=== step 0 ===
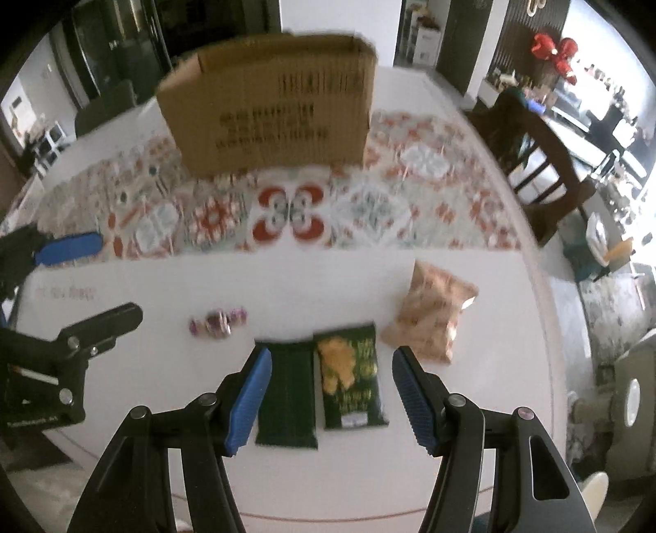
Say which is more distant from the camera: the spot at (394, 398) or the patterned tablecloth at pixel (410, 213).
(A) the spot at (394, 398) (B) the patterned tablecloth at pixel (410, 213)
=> (B) the patterned tablecloth at pixel (410, 213)
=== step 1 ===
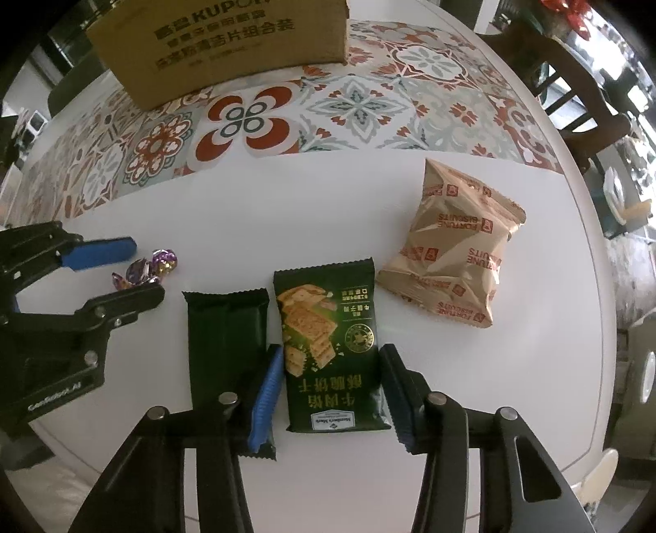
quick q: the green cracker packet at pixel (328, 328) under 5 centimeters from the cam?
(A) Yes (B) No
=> (B) No
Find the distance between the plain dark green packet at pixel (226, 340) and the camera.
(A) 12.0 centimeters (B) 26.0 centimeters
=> (A) 12.0 centimeters
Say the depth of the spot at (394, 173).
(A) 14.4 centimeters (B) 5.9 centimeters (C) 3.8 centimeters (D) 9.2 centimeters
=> (A) 14.4 centimeters
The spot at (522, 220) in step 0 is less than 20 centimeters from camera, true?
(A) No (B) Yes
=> (A) No
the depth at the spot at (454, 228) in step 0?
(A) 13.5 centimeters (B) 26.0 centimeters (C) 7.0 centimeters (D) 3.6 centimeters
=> (B) 26.0 centimeters
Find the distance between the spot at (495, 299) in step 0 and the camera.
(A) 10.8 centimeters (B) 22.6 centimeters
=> (B) 22.6 centimeters
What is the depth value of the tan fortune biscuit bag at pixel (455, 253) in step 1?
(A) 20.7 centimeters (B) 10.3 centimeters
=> (B) 10.3 centimeters
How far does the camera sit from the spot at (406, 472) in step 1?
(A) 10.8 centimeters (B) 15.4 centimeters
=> (A) 10.8 centimeters
